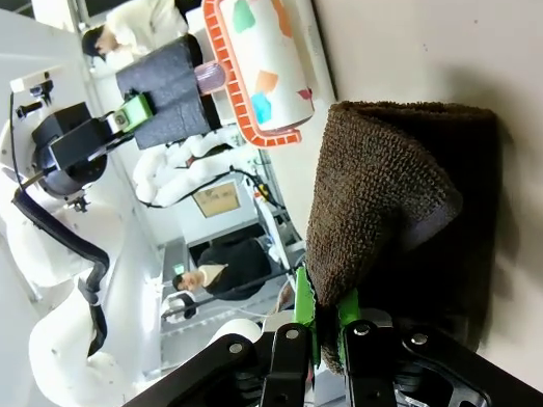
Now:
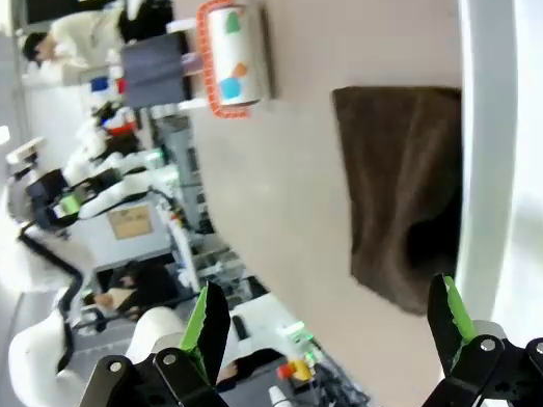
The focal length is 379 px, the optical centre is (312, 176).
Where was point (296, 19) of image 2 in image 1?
out of view
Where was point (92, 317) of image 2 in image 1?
[181, 303]
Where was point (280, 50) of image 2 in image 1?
[338, 38]
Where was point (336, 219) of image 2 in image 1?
hidden
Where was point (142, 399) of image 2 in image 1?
on the gripper
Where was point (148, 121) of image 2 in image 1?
hidden
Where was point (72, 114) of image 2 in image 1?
hidden
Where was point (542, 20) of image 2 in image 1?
out of view
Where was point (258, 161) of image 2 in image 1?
hidden
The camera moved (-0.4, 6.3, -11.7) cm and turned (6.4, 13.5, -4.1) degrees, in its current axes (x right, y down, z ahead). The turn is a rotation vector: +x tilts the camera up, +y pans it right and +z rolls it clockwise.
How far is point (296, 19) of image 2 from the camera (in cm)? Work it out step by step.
Match in image 1: out of view, so can't triangulate
Depth by eye ≈ 33.3 cm
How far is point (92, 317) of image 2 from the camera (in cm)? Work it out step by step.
Match in image 1: (181, 303)
Lens distortion: too large to triangulate
Depth by eye ≈ 193.9 cm
